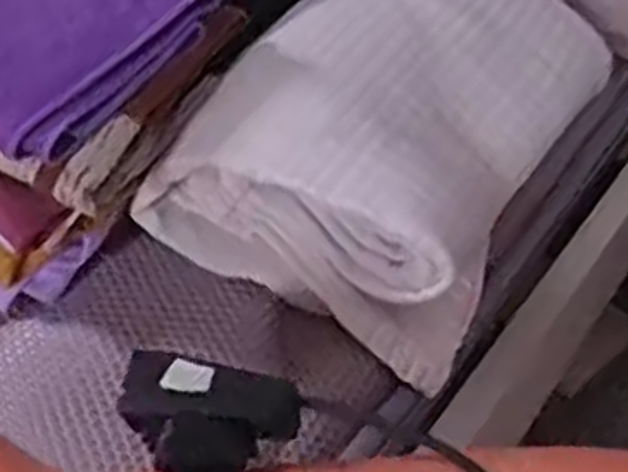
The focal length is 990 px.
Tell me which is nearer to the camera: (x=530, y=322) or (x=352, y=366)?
(x=352, y=366)

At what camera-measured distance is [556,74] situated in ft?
1.846

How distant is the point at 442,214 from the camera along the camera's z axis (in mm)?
470

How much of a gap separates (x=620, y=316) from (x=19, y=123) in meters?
0.417

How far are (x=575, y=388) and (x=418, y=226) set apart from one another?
30.1 cm

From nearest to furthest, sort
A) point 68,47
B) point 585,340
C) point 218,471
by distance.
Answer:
point 218,471 → point 68,47 → point 585,340

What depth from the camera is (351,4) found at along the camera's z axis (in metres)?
0.550

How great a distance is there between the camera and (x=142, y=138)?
47.0 centimetres

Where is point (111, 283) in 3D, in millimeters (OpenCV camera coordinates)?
(-106, 25, 519)

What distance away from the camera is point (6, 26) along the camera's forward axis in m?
0.460

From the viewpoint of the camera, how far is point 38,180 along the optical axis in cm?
45.2

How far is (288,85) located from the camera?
0.497m

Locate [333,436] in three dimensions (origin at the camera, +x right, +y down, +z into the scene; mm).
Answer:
(8, 79, 389)

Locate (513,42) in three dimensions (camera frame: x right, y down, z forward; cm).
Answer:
(11.1, -10.8, 55.7)

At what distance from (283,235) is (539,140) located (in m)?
0.153

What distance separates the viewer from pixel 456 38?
1.790ft

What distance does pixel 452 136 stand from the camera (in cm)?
51.8

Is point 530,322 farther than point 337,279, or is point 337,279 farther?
point 530,322

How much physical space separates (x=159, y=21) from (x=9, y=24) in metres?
0.069

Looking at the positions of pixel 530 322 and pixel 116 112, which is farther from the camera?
pixel 530 322

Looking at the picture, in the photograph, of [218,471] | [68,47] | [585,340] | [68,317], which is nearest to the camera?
[218,471]

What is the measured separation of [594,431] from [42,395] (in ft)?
1.356

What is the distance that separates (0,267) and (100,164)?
81 millimetres
